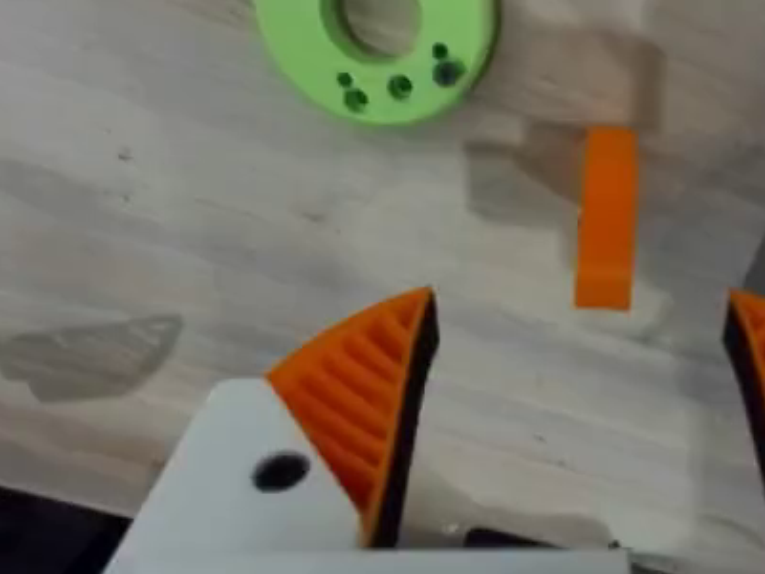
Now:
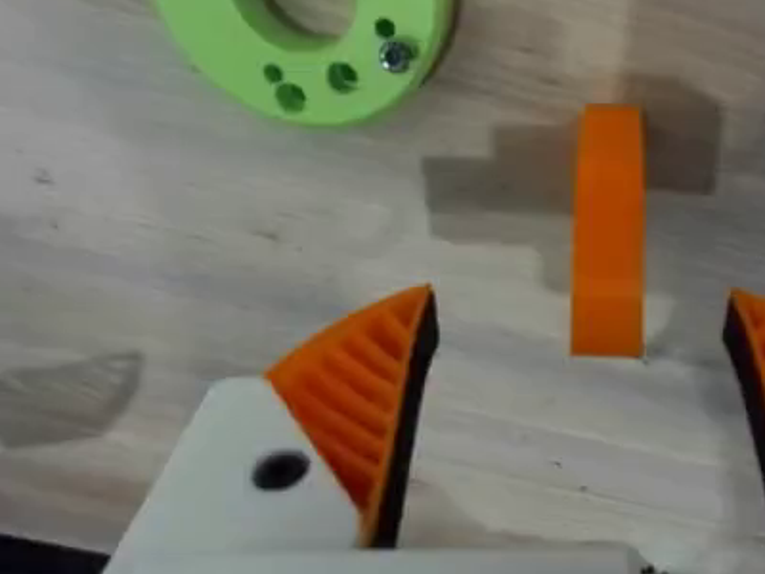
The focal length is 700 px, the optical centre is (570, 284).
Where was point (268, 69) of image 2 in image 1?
[341, 76]
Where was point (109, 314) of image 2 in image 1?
[160, 280]
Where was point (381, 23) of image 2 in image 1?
[437, 47]
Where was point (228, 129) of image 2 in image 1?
[293, 124]
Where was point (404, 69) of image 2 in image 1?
[451, 85]
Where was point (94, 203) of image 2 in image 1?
[165, 180]
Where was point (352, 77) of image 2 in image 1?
[408, 88]
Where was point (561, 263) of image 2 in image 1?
[560, 256]
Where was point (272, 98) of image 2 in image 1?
[340, 100]
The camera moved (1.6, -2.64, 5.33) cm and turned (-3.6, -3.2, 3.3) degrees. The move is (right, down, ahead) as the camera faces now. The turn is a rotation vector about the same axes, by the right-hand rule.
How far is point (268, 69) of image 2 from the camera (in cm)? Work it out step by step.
In image 1: (341, 76)
Lens distortion: small
With the camera's turn undone = (341, 76) rotated by (3.6, 3.2, -3.3) degrees = (367, 44)
Disparity in x = 367 − 268 = 99 px
Pixels from centre = 367 − 570 = -203 px
Depth = (focal length × move right − pixels from centre × move ahead) / disparity = (700 × 1.6 − (-203) × 5.33) / 99 = (1120 − (-1081.99)) / 99 = 2201.99 / 99 = 22.2 cm
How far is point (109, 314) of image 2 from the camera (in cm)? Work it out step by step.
In image 1: (160, 280)
Lens distortion: small
With the camera's turn undone = (160, 280) rotated by (3.6, 3.2, -3.3) degrees = (210, 259)
Disparity in x = 210 − 109 = 101 px
Pixels from centre = 210 − 570 = -360 px
Depth = (focal length × move right − pixels from centre × move ahead) / disparity = (700 × 1.6 − (-360) × 5.33) / 101 = (1120 − (-1918.8)) / 101 = 3038.8 / 101 = 30.1 cm
